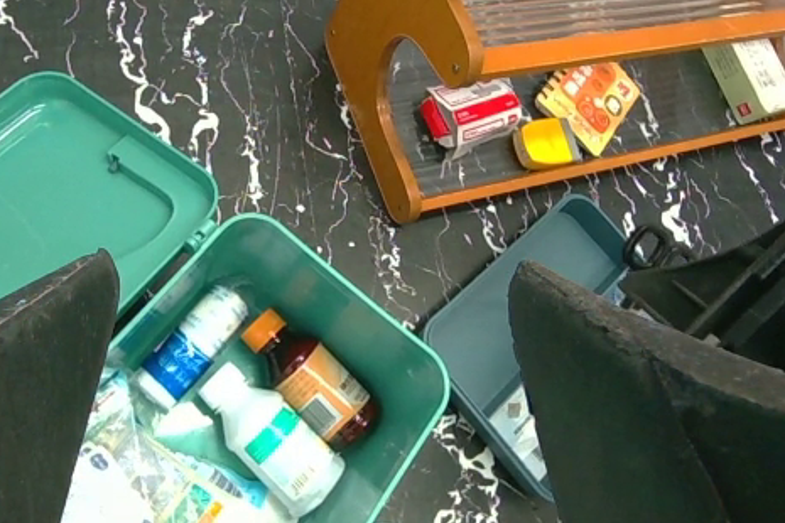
the orange label distance to camera: 0.419 m
lateral correction for the white bottle at (267,434): left
end effector lateral offset to the orange cap: 0.032 m left
end effector lateral offset to the orange label: 0.003 m right
remaining stroke from the fingertips to the orange cap: 0.130 m
